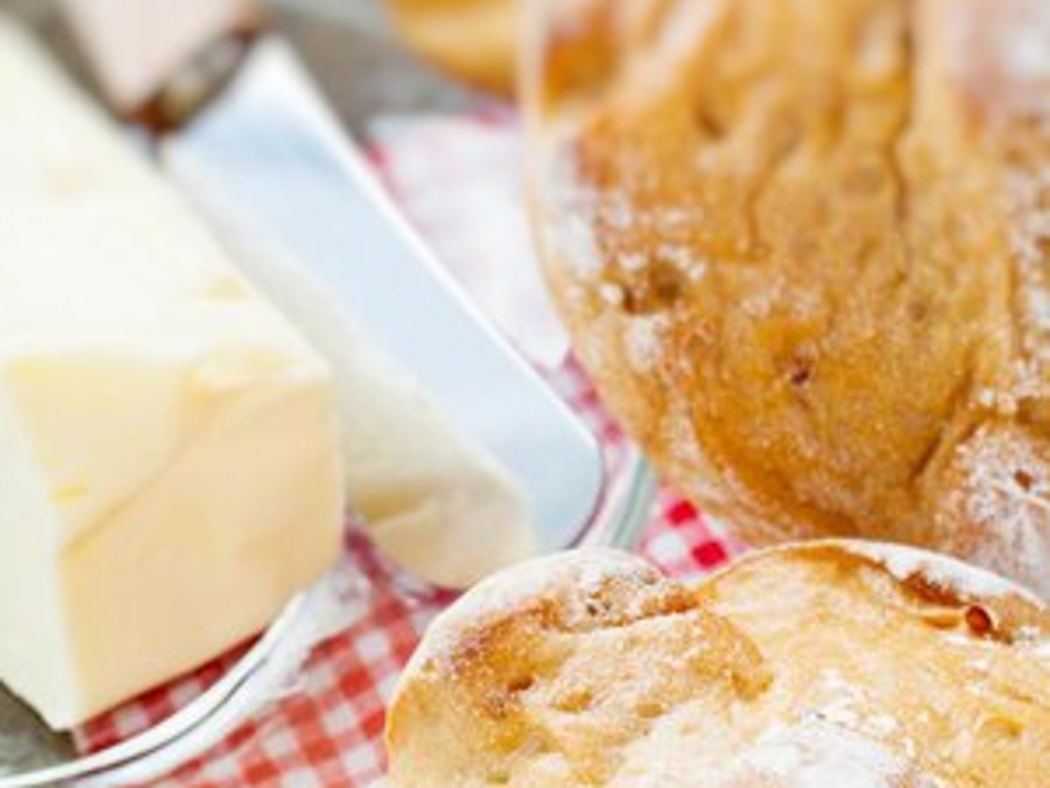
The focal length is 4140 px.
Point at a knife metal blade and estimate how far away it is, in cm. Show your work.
Position in the image: (376, 278)
Opposite edges: (208, 103), (586, 523)
Apparent span = √((586 − 208)² + (523 − 103)²) = 565 px
Physical span ≈ 7.3 cm
Distance = focal length × physical span ÷ apparent span = 4140 × 7.3 ÷ 565 = 53.5 cm
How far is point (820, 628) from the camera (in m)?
0.453
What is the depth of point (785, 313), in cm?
49.3
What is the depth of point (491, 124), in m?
0.567
